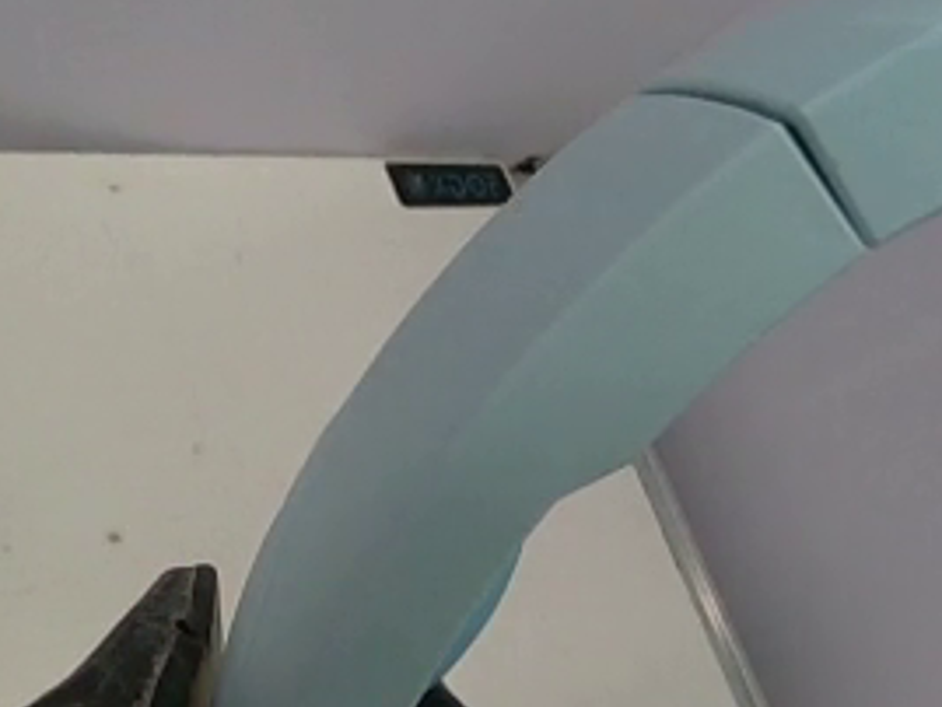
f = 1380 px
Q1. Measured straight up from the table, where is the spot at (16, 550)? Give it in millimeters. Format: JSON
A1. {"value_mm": 0}

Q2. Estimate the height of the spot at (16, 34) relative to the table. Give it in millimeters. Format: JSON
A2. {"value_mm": 86}

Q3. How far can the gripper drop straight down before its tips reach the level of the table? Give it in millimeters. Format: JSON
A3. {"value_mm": 451}

